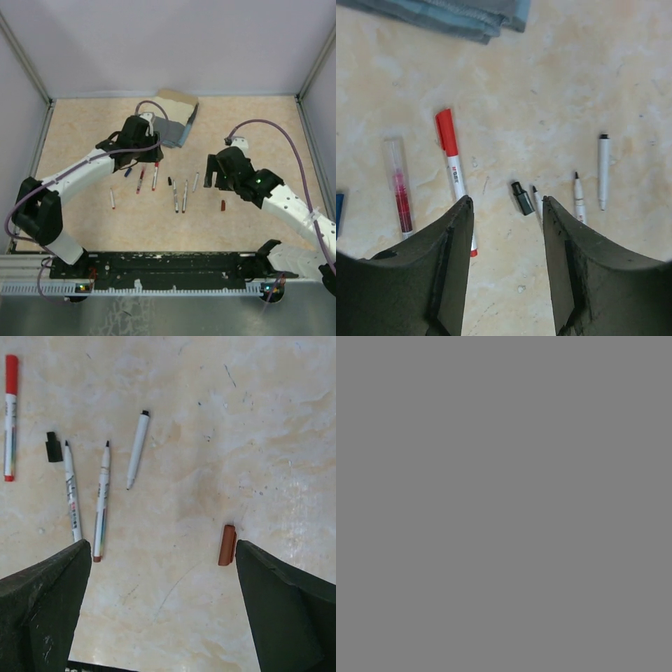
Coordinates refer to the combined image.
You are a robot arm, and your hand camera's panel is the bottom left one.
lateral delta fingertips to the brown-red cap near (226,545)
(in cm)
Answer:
right: 6.0 centimetres
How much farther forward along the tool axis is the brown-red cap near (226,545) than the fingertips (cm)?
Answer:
approx. 6.9 centimetres
